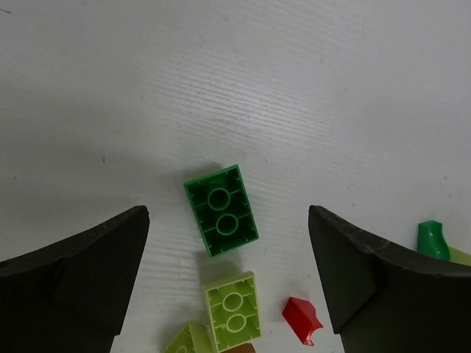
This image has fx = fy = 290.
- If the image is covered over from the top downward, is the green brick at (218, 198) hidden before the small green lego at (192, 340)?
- Yes.
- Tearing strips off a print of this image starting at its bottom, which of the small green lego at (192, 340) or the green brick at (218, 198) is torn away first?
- The small green lego.
